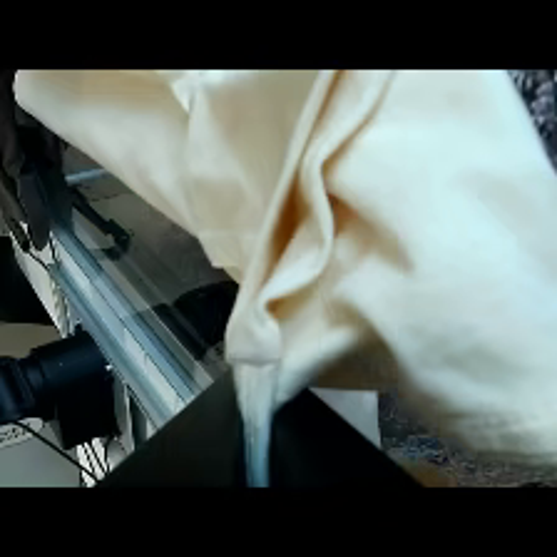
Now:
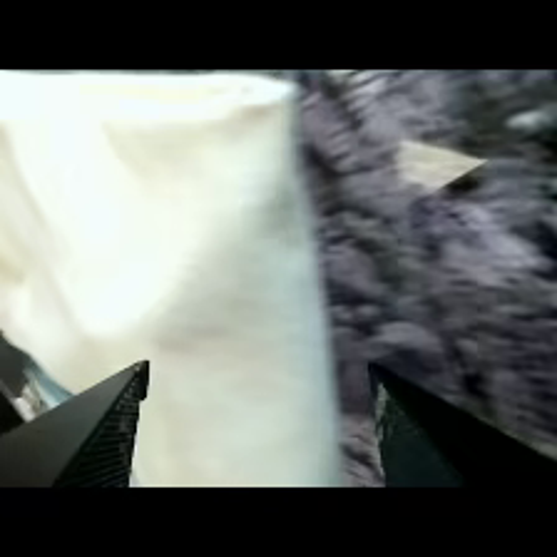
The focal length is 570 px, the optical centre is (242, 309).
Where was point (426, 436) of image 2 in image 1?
on the gripper
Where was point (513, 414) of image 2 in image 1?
on the gripper
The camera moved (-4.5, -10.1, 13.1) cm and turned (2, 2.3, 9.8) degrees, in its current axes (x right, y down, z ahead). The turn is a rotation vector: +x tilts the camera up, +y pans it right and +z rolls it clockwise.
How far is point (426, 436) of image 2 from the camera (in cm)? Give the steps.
Match in image 1: it moves with the camera, so can't triangulate
Depth by eye ~ 11.0 cm
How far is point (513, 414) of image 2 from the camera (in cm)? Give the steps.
Match in image 1: it moves with the camera, so can't triangulate
Depth by eye ~ 11.2 cm
